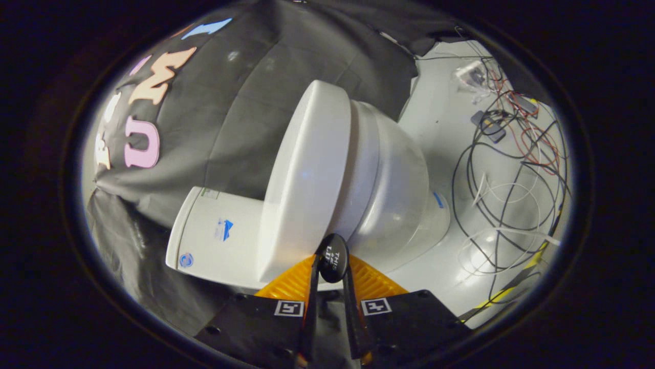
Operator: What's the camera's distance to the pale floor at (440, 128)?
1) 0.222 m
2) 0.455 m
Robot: 2
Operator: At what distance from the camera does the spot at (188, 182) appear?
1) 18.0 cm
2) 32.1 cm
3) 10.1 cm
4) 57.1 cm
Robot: 4
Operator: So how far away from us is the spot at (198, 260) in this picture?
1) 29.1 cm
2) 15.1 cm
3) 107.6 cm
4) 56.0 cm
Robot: 1
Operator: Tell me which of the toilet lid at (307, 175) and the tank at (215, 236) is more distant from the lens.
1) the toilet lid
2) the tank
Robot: 2
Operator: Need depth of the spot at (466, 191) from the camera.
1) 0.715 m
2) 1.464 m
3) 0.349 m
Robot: 3
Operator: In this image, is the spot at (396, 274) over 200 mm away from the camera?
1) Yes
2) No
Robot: 1
